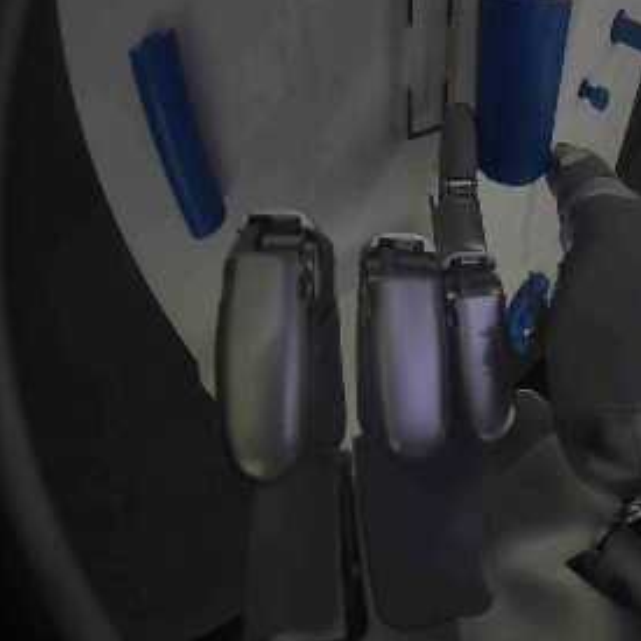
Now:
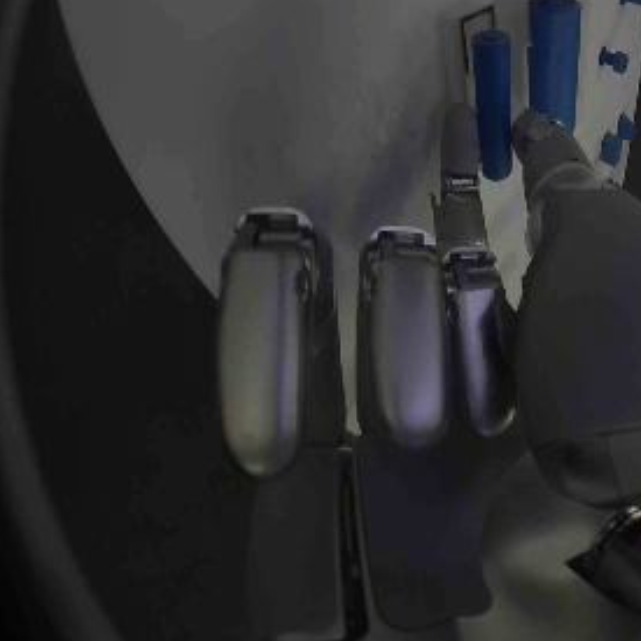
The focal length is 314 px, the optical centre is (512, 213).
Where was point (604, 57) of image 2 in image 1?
[585, 89]
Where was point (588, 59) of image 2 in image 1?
[567, 85]
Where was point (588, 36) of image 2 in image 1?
[570, 61]
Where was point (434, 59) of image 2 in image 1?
[381, 7]
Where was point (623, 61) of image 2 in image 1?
[603, 98]
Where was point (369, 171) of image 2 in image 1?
[282, 102]
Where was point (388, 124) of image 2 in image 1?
[313, 57]
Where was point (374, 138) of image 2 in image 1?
[294, 66]
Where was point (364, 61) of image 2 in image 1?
out of view
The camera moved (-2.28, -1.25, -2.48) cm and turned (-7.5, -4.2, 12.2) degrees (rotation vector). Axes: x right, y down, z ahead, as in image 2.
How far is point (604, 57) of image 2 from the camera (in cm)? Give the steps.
Same point in image 1: (585, 89)
Lens distortion: too large to triangulate
Depth ≈ 22.0 cm
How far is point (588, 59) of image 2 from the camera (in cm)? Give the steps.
Same point in image 1: (567, 85)
Lens distortion: too large to triangulate
Depth ≈ 21.2 cm
